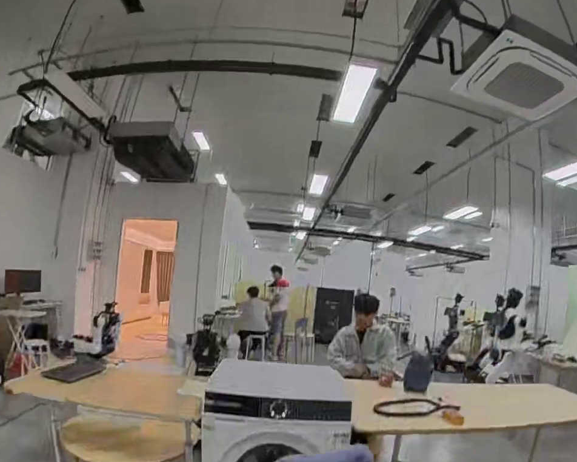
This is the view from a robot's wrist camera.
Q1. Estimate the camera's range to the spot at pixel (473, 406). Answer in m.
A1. From the lens, the spot at pixel (473, 406) is about 1.46 m away.

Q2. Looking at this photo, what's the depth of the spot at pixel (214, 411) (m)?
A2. The spot at pixel (214, 411) has a depth from the camera of 1.15 m.

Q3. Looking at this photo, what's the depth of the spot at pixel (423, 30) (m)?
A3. From the viewpoint of this photo, the spot at pixel (423, 30) is 2.75 m away.

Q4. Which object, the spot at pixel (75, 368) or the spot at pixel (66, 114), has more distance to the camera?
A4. Of the spot at pixel (75, 368) and the spot at pixel (66, 114), the one farther from the camera is the spot at pixel (66, 114).

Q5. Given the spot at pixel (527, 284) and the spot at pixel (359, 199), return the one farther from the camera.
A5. Between the spot at pixel (527, 284) and the spot at pixel (359, 199), the more distant from the lens is the spot at pixel (359, 199).

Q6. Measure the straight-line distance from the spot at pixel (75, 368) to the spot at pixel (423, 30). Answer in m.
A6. The actual distance between the spot at pixel (75, 368) and the spot at pixel (423, 30) is close to 3.67 m.

